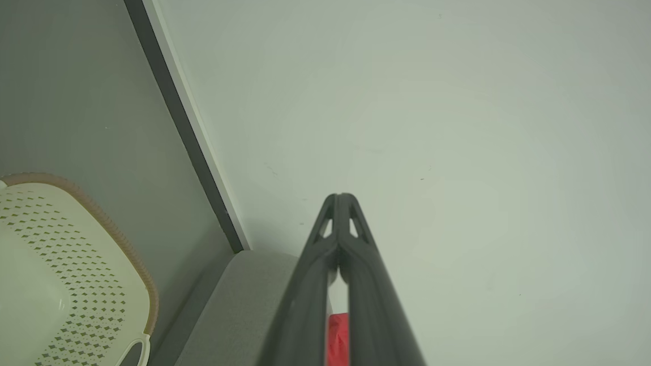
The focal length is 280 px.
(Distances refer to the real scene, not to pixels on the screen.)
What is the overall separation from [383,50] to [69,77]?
55.5cm

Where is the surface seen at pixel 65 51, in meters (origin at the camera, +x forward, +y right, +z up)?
(0.441, -0.424, 0.216)

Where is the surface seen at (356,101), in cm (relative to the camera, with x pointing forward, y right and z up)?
(59.9, 7.1, 17.9)

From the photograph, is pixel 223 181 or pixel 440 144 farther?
pixel 223 181

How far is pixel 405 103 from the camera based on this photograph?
590 mm

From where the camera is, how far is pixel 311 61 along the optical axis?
0.57 meters

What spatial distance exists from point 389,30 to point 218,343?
2.351ft

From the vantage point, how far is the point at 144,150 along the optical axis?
592 millimetres

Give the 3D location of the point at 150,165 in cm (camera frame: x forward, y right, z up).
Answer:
(60.6, -38.5, 3.8)

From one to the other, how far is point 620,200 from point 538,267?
9.86 inches

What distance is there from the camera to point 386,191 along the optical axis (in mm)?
704

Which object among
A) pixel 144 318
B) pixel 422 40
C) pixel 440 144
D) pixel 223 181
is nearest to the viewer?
pixel 144 318

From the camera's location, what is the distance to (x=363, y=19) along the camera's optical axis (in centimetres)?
52.1

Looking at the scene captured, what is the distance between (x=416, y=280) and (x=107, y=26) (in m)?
0.96

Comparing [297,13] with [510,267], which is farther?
[510,267]

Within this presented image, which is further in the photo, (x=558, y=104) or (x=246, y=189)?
(x=246, y=189)

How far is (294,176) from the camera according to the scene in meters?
0.71

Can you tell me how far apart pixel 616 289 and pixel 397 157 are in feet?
2.37

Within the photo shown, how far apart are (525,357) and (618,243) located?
20.36 inches

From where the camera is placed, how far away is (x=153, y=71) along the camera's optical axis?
613 mm

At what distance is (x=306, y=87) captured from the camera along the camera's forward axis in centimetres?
59.7

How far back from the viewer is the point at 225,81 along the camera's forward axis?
1.994 feet

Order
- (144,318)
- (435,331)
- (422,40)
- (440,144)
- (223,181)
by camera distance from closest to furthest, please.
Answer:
(144,318) < (422,40) < (440,144) < (223,181) < (435,331)
